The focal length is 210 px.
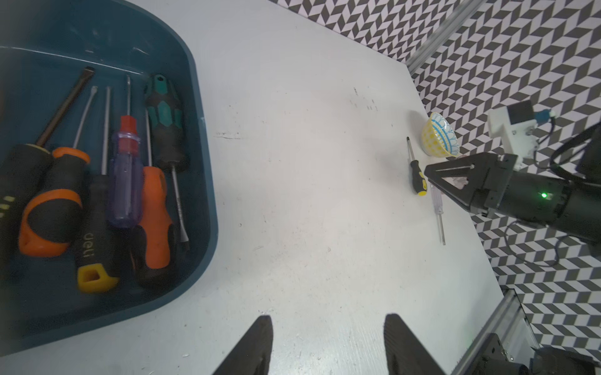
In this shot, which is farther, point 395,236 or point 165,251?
point 395,236

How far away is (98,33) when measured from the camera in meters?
0.195

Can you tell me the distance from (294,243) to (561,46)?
2.449 feet

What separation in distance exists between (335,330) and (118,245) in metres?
0.243

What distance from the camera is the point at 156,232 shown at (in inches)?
6.94

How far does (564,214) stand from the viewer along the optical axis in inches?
9.20

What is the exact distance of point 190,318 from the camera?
19.6cm

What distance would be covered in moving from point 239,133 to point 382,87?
454 millimetres

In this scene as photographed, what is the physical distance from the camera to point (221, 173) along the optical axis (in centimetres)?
25.6

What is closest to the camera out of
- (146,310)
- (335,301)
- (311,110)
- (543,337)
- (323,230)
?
(146,310)

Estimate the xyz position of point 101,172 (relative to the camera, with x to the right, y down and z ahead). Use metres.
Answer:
(-0.194, -0.023, 0.190)

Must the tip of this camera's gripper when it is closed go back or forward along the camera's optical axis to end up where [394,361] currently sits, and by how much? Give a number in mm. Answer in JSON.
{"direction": "back", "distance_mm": 20}

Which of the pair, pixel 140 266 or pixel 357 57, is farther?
pixel 357 57

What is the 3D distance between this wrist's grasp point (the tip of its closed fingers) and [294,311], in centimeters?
17.3

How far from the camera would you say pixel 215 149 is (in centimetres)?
26.3

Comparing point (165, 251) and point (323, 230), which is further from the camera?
point (323, 230)

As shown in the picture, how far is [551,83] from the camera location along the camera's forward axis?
0.507 m

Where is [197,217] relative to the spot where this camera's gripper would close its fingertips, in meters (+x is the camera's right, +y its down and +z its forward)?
(-0.113, -0.033, 0.105)

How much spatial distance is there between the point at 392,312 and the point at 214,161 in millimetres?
330

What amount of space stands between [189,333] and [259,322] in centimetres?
16.0

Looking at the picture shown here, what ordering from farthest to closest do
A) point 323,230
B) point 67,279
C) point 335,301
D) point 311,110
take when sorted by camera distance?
1. point 311,110
2. point 323,230
3. point 335,301
4. point 67,279

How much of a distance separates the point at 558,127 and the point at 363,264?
1.971 ft

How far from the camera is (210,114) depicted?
27.4 centimetres

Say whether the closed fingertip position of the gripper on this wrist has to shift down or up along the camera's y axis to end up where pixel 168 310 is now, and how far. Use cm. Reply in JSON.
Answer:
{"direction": "down", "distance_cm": 4.4}

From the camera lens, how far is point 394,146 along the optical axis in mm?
501

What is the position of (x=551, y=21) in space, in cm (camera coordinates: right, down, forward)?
(55.5, -39.9, 49.6)

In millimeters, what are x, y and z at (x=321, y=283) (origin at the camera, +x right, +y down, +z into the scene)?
(8, 106, 281)
